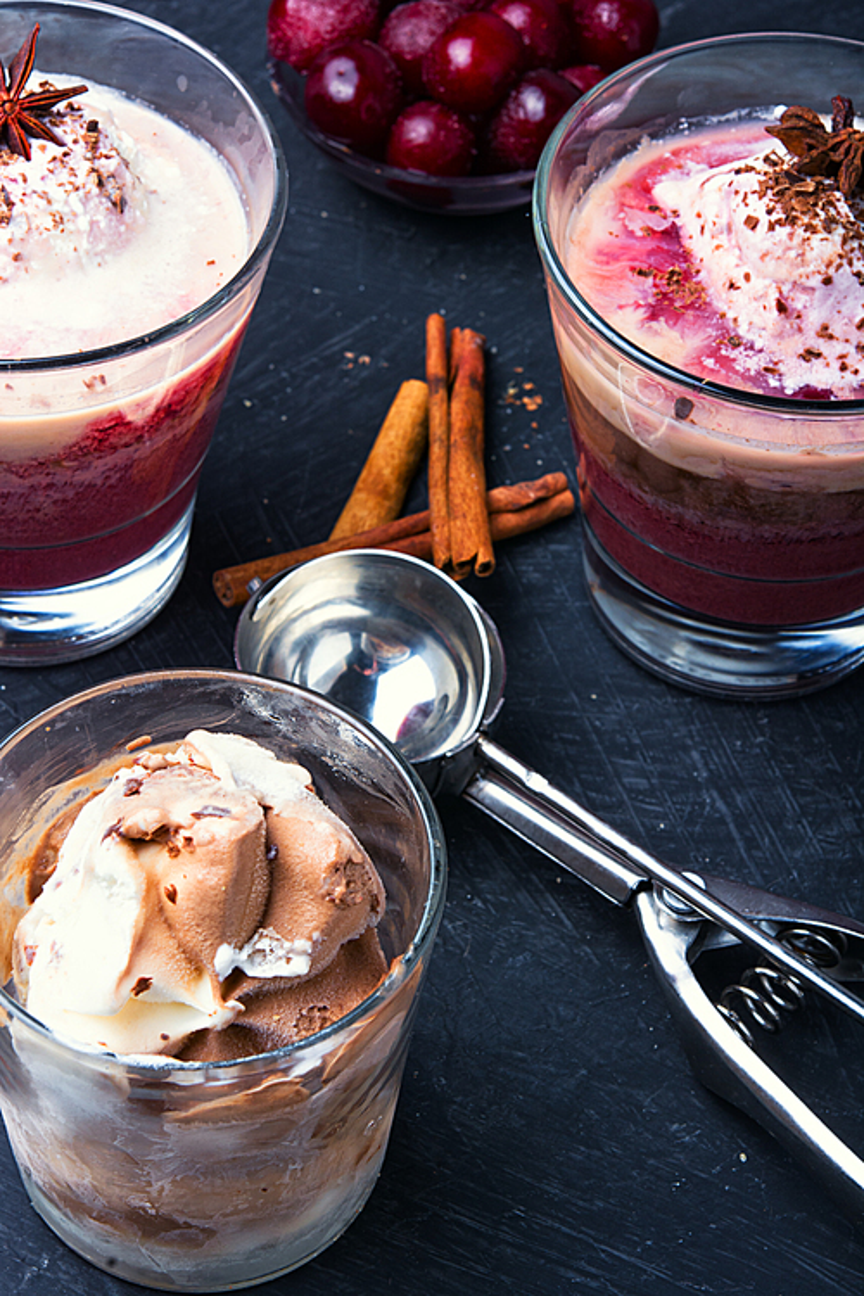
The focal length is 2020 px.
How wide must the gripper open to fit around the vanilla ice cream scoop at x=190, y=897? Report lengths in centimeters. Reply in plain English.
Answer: Maybe 6.1 centimeters.
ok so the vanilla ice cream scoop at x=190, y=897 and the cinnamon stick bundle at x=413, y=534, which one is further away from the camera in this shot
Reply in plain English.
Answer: The cinnamon stick bundle is further.
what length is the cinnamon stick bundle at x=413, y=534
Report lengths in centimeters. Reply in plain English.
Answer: 8.3 centimeters end to end.
